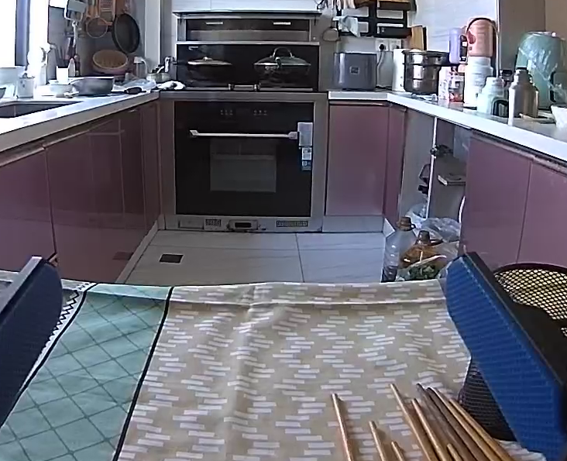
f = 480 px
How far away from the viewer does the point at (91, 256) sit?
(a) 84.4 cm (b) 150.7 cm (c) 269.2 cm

(b) 150.7 cm

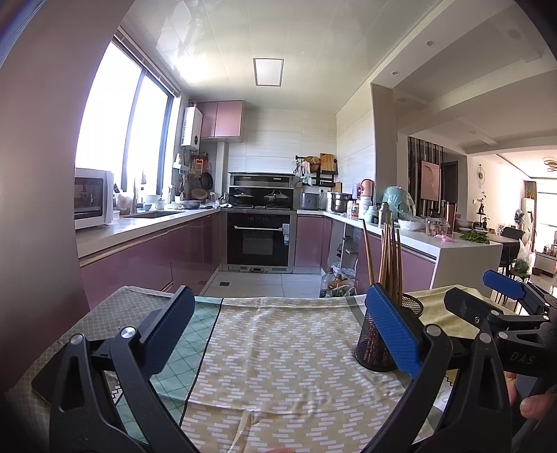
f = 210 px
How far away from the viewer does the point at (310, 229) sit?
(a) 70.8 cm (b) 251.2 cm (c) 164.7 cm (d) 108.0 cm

(b) 251.2 cm

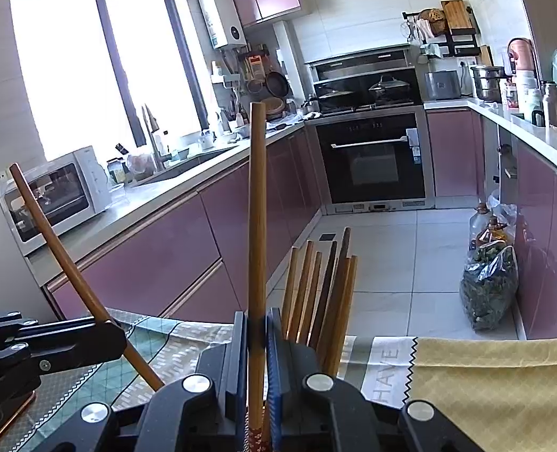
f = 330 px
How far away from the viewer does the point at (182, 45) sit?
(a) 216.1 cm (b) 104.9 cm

(a) 216.1 cm

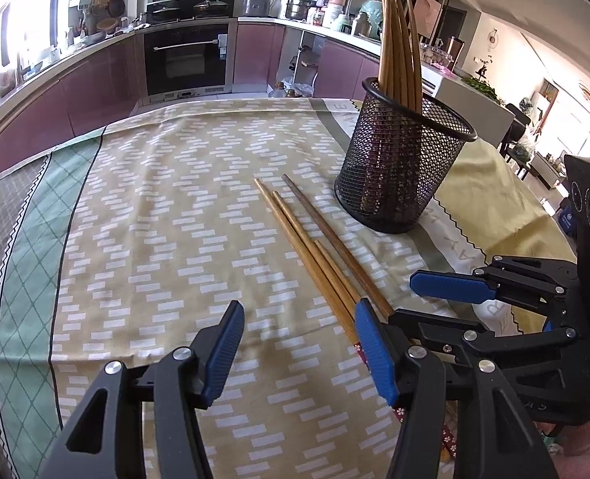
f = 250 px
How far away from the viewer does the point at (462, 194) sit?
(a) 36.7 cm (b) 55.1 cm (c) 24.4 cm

(c) 24.4 cm

